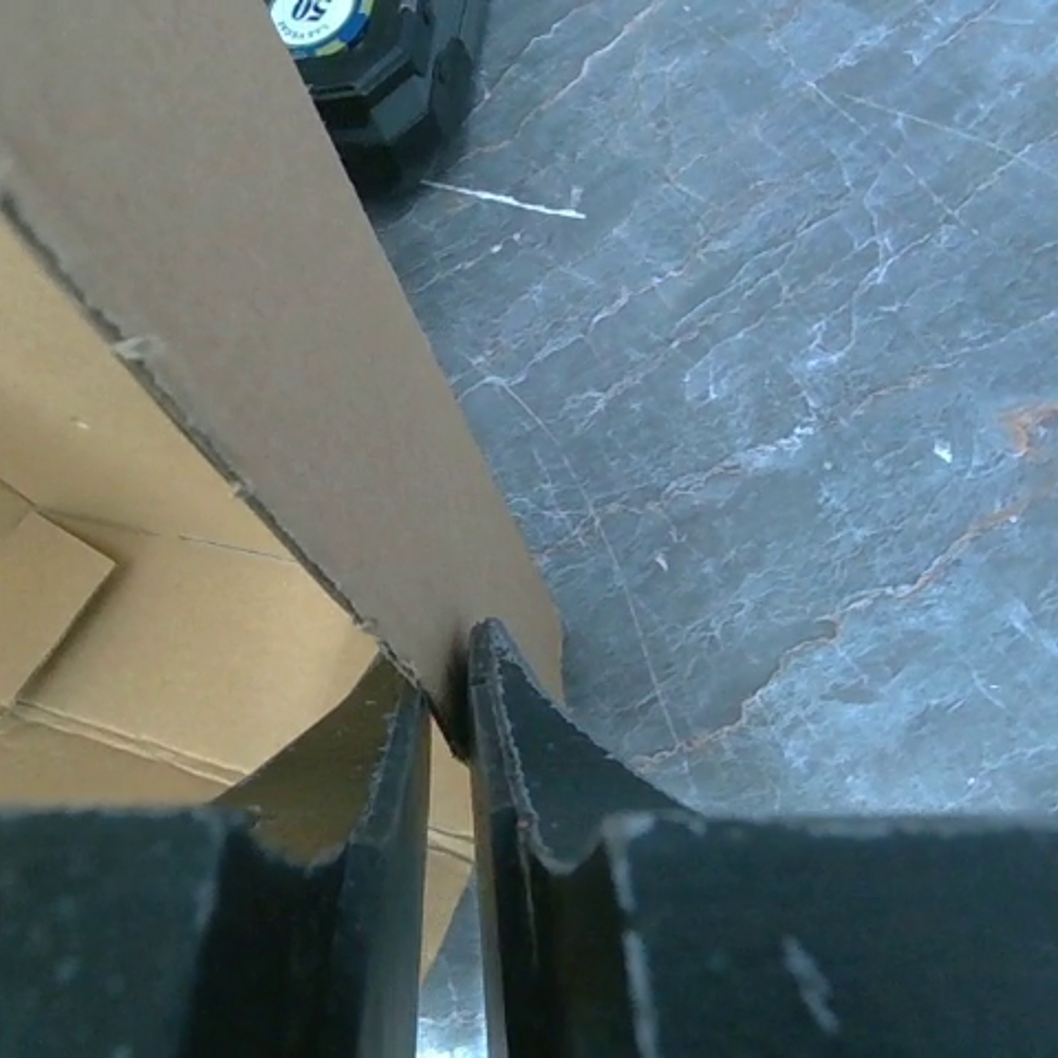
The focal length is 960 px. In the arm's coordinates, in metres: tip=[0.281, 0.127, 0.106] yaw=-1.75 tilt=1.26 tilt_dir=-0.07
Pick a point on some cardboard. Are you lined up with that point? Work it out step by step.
Cardboard: at (12, 490)
Where the gripper would land if lowered straight down: (448, 639)
Error right in the image ≈ -0.154 m
Error up in the image ≈ 0.071 m
Image right, in the arm's axes = (cos(yaw), sin(yaw)) = (cos(-1.75), sin(-1.75)) = (-0.178, -0.984)
Image up, in the arm's axes = (-sin(yaw), cos(yaw)) = (0.984, -0.178)
Move = error right · image right + error up · image up = -0.154 · (-0.178, -0.984) + 0.071 · (0.984, -0.178) = (0.097, 0.139) m
Goal = tip + move = (0.281, 0.127) + (0.097, 0.139) = (0.378, 0.266) m
Distance to move = √(0.097² + 0.139²) = 0.169 m
Lined up (within 0.02 m)? 0.169 ≥ 0.02, so no
